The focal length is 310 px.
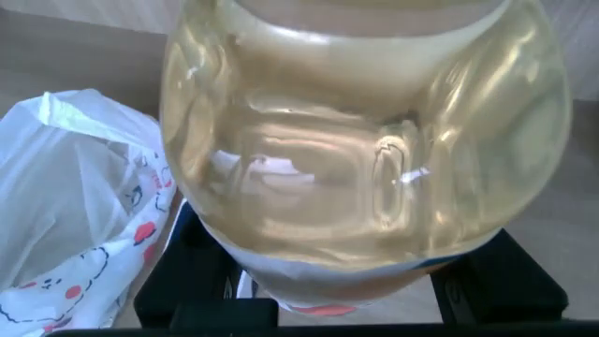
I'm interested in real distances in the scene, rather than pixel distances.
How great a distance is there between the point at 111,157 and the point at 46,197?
0.095 metres

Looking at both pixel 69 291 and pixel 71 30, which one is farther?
pixel 71 30

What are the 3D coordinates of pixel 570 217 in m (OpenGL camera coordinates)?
(0.327, -0.061, -0.366)

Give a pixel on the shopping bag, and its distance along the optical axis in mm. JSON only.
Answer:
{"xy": [76, 215], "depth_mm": 401}

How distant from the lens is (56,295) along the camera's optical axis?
0.297 m

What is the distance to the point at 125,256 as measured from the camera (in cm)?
33.0

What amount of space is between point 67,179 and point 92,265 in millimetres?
175

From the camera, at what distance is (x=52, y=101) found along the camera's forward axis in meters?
0.311

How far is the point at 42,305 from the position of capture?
292 millimetres

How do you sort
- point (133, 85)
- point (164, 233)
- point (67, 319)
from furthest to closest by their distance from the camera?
point (133, 85) > point (164, 233) > point (67, 319)

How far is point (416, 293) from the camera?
1.096ft

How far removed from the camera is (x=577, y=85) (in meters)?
0.407

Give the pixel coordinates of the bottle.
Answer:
(364, 140)

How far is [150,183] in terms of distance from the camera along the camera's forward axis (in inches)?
16.54

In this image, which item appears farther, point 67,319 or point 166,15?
point 166,15

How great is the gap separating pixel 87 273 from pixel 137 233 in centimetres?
6.0

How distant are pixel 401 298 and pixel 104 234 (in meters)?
0.367

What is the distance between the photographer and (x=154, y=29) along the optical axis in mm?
581

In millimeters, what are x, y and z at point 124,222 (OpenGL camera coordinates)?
(-224, -71, -393)
